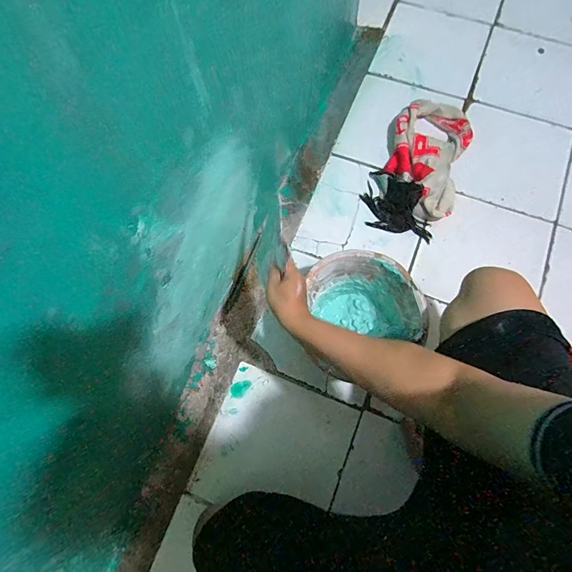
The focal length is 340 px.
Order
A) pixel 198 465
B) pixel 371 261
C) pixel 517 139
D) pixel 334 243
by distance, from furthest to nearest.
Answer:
pixel 517 139, pixel 334 243, pixel 198 465, pixel 371 261

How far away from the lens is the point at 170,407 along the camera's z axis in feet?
2.541

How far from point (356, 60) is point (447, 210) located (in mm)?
523

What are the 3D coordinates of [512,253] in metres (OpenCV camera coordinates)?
(0.568, -0.080, 0.854)

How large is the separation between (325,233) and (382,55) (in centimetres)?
65.2

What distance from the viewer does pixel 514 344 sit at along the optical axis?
0.526 meters

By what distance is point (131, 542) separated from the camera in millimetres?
712

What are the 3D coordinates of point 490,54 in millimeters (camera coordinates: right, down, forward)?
(694, -786, 1154)

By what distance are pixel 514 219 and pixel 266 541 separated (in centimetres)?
89.7

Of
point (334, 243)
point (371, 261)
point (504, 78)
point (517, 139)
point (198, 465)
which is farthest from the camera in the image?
point (504, 78)

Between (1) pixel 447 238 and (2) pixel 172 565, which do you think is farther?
(1) pixel 447 238

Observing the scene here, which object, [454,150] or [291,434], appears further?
[454,150]

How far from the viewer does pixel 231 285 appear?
805mm

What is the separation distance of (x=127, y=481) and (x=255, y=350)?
0.381 metres

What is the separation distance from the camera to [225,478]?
74.7 centimetres

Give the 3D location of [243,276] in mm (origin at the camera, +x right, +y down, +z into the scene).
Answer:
(-105, -23, 850)

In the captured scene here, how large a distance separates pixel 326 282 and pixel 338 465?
0.399 metres

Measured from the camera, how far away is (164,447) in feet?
2.471

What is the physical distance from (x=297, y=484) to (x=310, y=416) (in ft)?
0.473

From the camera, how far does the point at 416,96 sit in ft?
3.342

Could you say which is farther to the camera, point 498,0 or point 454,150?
point 498,0

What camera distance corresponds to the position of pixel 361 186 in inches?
35.76

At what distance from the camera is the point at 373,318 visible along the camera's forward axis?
2.546 ft
